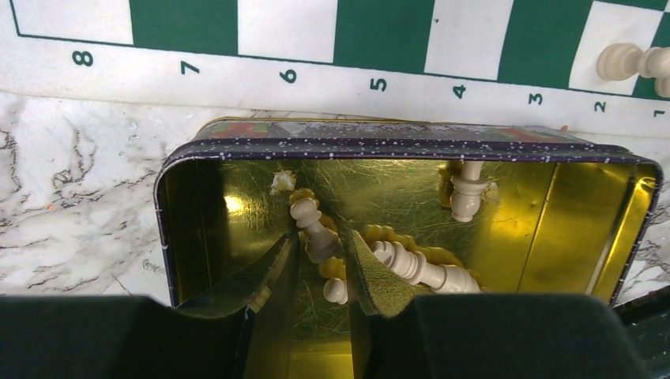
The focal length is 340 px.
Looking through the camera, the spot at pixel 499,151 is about 10.8cm away.
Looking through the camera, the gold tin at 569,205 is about 15.8cm away.
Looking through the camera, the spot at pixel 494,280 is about 19.1cm away.
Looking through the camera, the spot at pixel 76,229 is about 14.8cm away.
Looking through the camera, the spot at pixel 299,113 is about 14.3cm away.
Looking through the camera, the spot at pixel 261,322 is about 7.5cm away.
